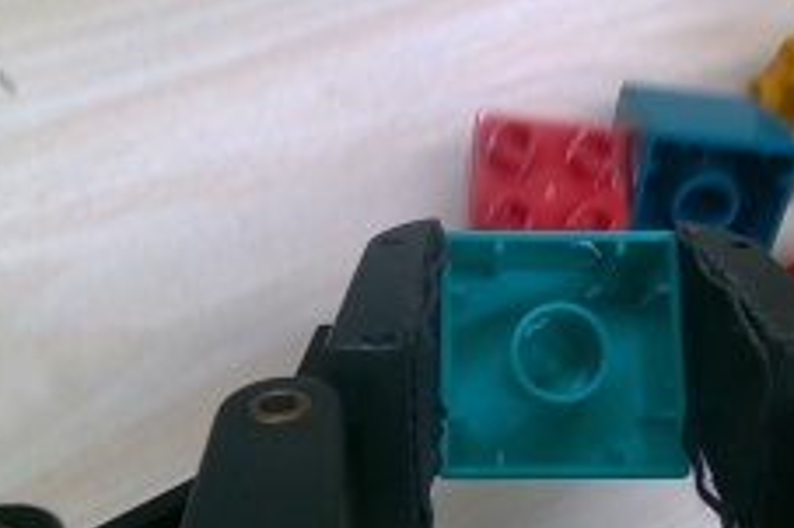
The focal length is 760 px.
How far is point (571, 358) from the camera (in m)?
0.103
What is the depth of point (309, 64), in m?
0.175
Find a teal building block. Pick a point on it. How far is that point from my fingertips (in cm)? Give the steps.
Where the fingertips would meet: at (557, 299), depth ≈ 11.4 cm
Teal building block: at (561, 344), depth ≈ 10.4 cm
Forward = object depth − fingertip depth = 10.4 − 11.4 = -1.0 cm
Right of the fingertips ≈ 0.0 cm
Down from the fingertips ≈ 0.6 cm
Distance = √(forward² + right² + down²) = √((-1.0)² + 0.0² + 0.6²) = 1.2 cm
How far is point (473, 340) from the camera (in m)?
0.106
